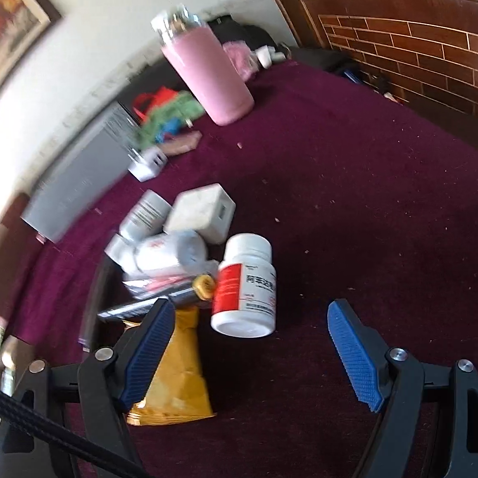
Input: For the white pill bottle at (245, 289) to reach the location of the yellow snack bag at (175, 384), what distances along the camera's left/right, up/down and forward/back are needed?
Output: 0.041m to the left, 0.057m down, 0.009m back
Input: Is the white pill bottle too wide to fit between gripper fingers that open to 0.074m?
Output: No
